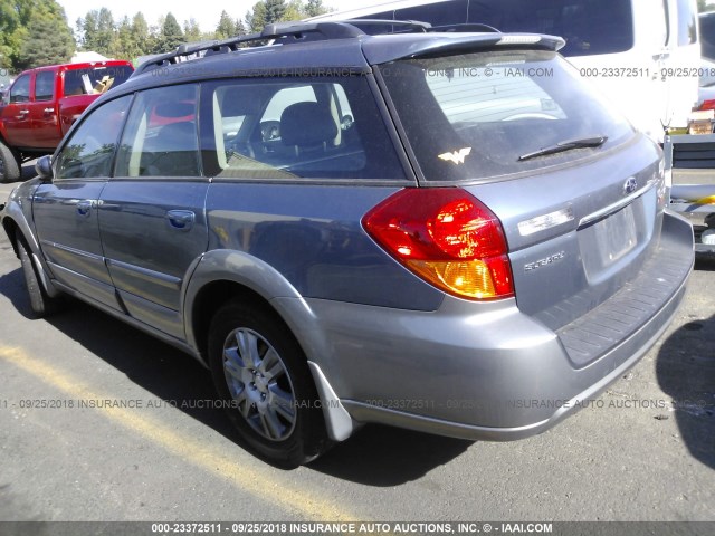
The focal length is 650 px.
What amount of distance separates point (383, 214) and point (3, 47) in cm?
7638

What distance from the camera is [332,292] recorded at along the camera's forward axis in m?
2.35

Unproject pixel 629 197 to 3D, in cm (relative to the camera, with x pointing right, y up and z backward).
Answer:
(114, 30, -270)

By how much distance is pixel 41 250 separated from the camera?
4578 millimetres

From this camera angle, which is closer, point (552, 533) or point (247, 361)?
point (552, 533)

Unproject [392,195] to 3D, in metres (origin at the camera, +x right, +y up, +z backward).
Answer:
(0.12, 0.25, -2.25)

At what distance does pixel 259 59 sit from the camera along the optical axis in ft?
9.41

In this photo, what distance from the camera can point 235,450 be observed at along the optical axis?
310cm

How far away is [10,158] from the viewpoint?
41.9 ft

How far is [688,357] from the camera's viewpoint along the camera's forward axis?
11.6 ft

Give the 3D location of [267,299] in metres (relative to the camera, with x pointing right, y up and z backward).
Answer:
(-0.35, -0.13, -2.55)

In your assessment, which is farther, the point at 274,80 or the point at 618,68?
the point at 618,68

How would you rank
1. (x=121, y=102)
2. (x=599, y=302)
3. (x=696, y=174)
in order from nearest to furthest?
(x=599, y=302)
(x=121, y=102)
(x=696, y=174)

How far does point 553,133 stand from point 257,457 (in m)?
1.96

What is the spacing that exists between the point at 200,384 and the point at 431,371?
2.03m

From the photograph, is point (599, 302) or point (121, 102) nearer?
point (599, 302)

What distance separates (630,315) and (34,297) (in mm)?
4323

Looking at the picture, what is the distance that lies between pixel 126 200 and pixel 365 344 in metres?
1.79

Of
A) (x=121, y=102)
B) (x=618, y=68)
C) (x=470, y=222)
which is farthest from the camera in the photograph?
(x=618, y=68)

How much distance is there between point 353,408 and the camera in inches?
96.1

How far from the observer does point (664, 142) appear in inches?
189

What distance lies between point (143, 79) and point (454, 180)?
219 cm

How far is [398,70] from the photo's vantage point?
2381mm
